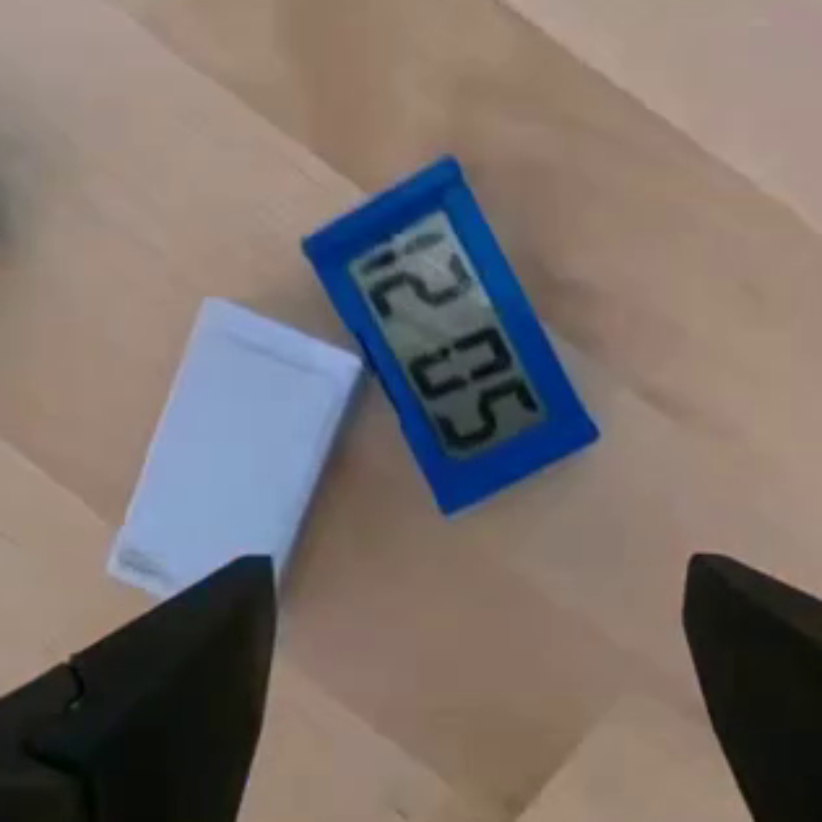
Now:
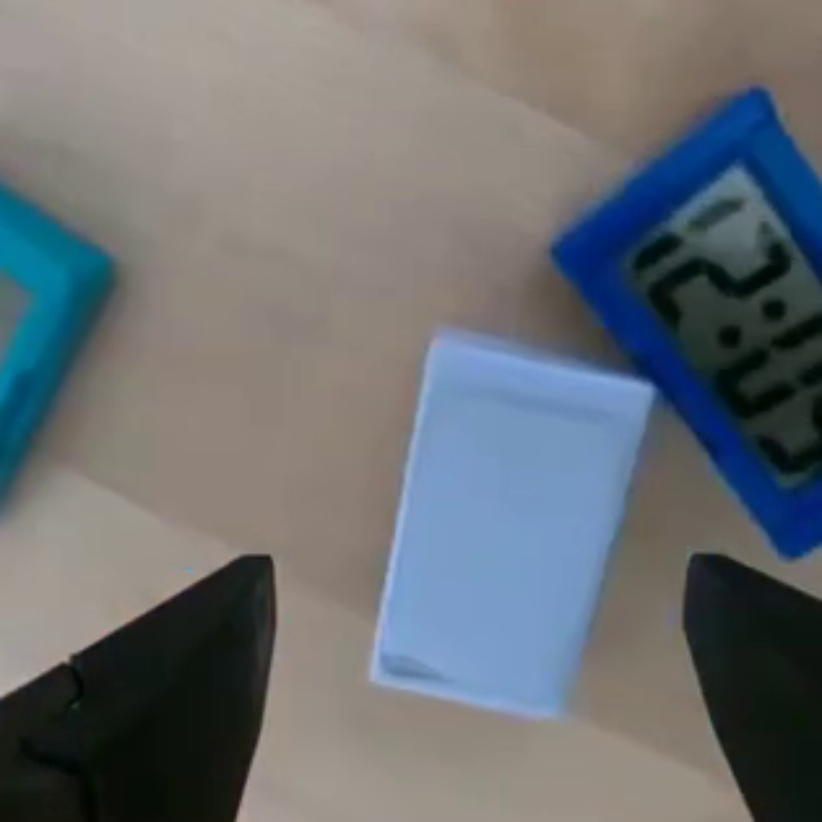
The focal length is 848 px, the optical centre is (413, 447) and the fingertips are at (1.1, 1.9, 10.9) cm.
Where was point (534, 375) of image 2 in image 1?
[275, 335]
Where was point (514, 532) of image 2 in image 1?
[239, 455]
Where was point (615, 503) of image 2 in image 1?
[322, 445]
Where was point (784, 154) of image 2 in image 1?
[469, 207]
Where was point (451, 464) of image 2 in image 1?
[199, 392]
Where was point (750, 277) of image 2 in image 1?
[441, 292]
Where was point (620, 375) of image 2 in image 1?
[340, 348]
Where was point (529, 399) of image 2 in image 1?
[268, 351]
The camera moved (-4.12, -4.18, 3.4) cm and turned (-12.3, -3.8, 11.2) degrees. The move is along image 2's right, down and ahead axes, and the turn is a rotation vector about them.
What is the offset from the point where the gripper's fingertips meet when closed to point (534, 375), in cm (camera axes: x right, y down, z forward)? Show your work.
In image 1: (275, 335)
Lens distortion: small
Corrected for the turn = (275, 335) rotated by (12.3, 3.8, -11.2) degrees = (289, 170)
Disparity in x = 289 - 534 = -245 px
Pixels from centre = 289 - 413 = -124 px
Depth = (focal length × move right - pixels from centre × move ahead) / disparity = (848 × (-4.12) - (-124) × 3.4) / (-245) = (-3493.76 - (-421.6)) / (-245) = -3072.16 / (-245) = 12.5 cm
Right of the camera = (x - centre x) × depth / focal length = (534 - 413) × 12.5 / 848 = 1.8 cm
Down from the camera = (y - centre y) × depth / focal length = (375 - 447) × 12.5 / 848 = -1.1 cm
Offset = (right, down, depth) - fingertips = (1.8, -1.1, 12.5) - (1.1, 1.9, 10.9) = (0.7, -3.0, 1.6) cm
Between the fingers? no
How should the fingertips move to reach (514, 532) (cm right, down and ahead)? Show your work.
In image 1: (239, 455)
Lens distortion: small
Corrected for the turn = (239, 455) rotated by (12.3, 3.8, -11.2) degrees = (281, 301)
Disparity in x = 281 - 514 = -233 px
Pixels from centre = 281 - 413 = -132 px
Depth = (focal length × move right - pixels from centre × move ahead) / disparity = (848 × (-4.12) - (-132) × 3.4) / (-233) = (-3493.76 - (-448.8)) / (-233) = -3044.96 / (-233) = 13.1 cm
Right of the camera = (x - centre x) × depth / focal length = (514 - 413) × 13.1 / 848 = 1.6 cm
Down from the camera = (y - centre y) × depth / focal length = (532 - 447) × 13.1 / 848 = 1.3 cm
Offset = (right, down, depth) - fingertips = (1.6, 1.3, 13.1) - (1.1, 1.9, 10.9) = (0.5, -0.6, 2.2) cm
Between the fingers? no
